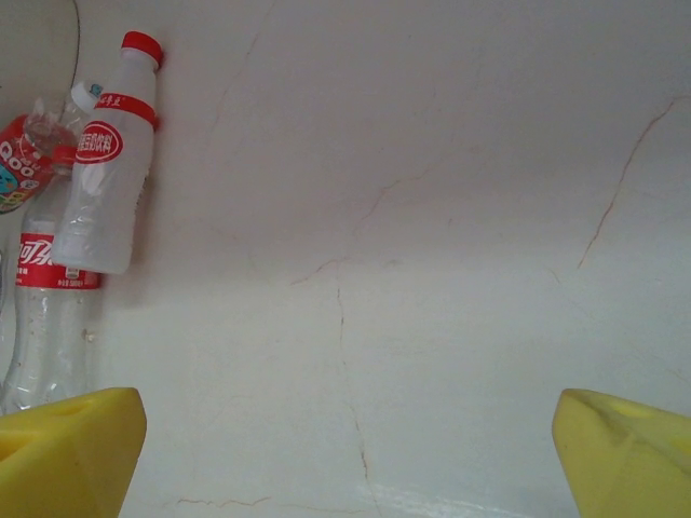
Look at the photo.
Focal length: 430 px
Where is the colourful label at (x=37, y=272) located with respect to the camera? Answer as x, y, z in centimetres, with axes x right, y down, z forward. [-25.8, 1.1, 35.4]
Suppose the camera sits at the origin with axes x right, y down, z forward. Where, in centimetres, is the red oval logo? [-18.7, -8.7, 32.3]
